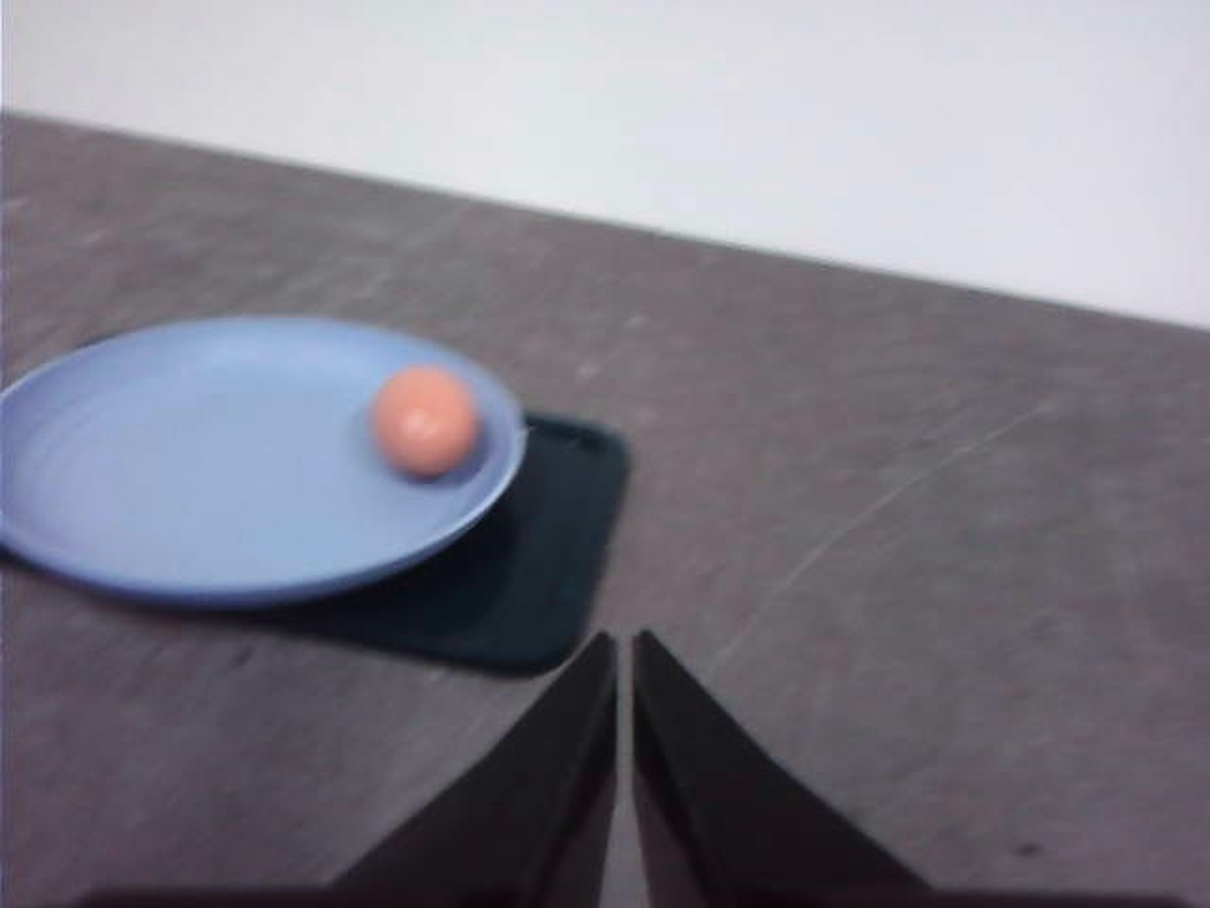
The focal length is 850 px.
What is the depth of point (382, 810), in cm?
24.1
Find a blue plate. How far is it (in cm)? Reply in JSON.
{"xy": [195, 464], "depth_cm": 34.9}
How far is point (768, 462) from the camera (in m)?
0.431
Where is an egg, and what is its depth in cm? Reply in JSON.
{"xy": [426, 420], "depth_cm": 34.0}
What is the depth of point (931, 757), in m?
0.286
